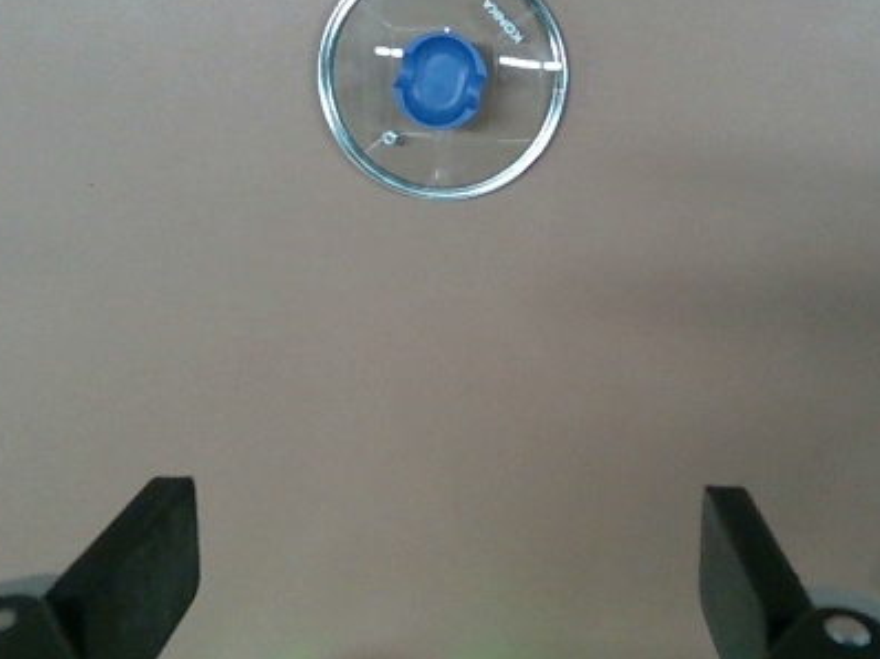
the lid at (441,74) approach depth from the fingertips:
15.0 in
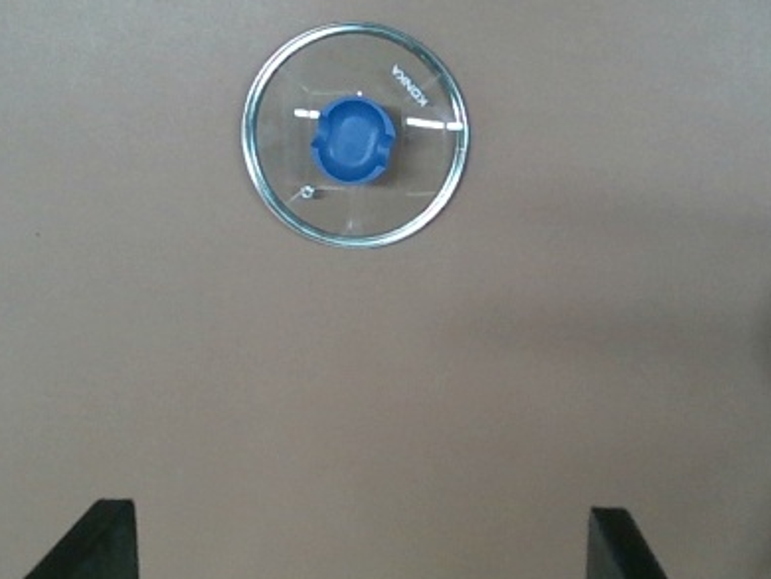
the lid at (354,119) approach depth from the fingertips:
14.6 in
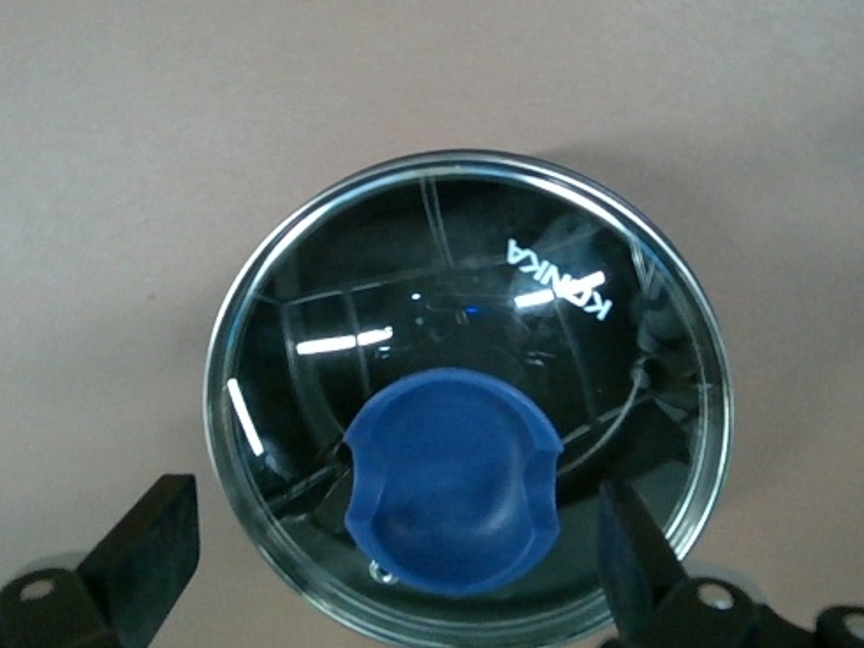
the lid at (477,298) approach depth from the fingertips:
2.8 in
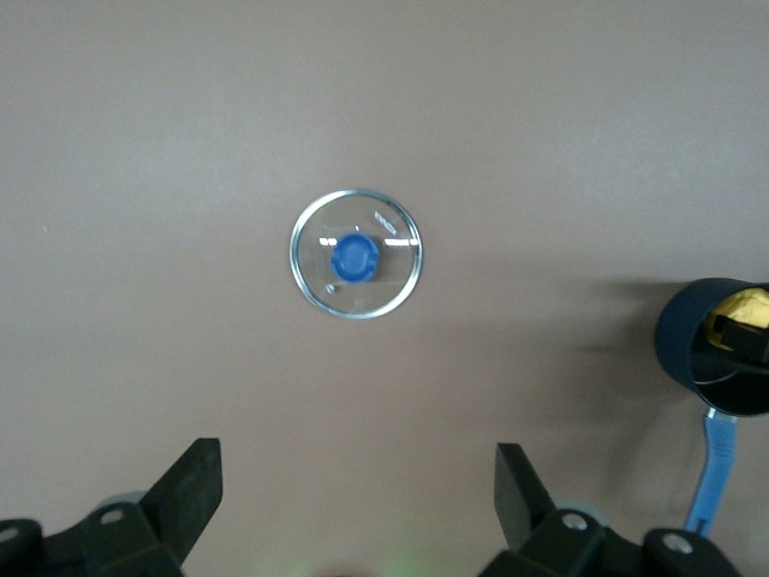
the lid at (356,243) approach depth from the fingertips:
15.4 in
